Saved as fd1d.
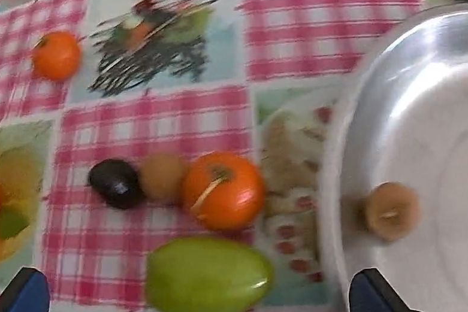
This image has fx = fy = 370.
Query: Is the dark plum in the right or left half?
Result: left
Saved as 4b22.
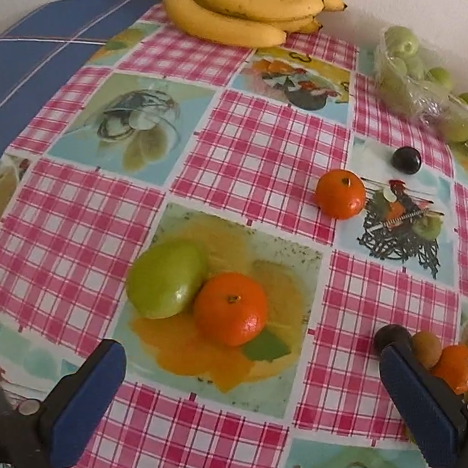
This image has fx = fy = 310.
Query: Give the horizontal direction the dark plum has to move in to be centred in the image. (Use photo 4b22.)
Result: left
